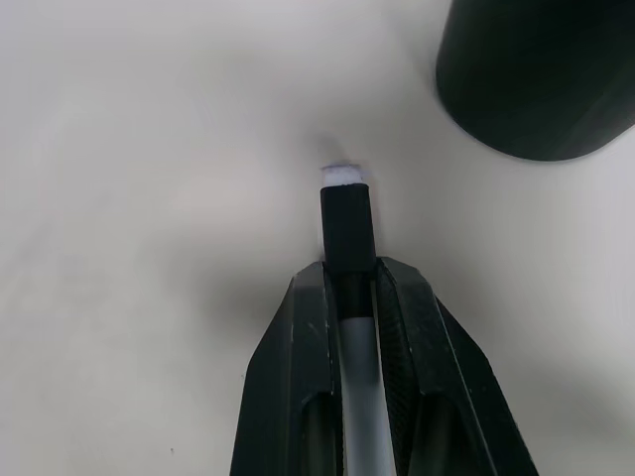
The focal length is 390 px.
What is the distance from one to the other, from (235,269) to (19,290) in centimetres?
6.7

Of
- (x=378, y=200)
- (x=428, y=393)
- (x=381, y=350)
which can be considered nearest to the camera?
(x=428, y=393)

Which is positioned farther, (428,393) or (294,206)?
(294,206)

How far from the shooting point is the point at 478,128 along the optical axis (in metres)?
0.12

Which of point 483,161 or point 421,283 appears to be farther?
point 483,161

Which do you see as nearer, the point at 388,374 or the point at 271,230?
the point at 388,374

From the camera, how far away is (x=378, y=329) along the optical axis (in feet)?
0.29

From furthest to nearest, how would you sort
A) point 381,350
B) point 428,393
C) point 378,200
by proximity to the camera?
1. point 378,200
2. point 381,350
3. point 428,393

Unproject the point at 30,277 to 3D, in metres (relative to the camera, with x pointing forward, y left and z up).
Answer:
(0.118, 0.088, -0.011)

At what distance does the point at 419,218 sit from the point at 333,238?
0.03 m

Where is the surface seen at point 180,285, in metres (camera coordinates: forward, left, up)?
(0.115, 0.040, -0.013)

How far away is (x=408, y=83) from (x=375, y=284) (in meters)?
0.08

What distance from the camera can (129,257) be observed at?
118 millimetres

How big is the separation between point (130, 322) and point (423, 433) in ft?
0.29

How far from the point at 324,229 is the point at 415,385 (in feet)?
0.16

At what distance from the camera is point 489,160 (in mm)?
121

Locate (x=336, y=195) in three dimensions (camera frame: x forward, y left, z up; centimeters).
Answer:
(9.9, -0.5, 1.1)

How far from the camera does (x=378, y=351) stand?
0.09 metres

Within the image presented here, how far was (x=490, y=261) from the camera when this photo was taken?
112 millimetres

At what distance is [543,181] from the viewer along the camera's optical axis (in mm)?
117

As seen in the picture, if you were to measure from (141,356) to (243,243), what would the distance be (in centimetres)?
4.3

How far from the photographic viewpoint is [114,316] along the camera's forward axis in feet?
0.37

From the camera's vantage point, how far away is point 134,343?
0.11 m
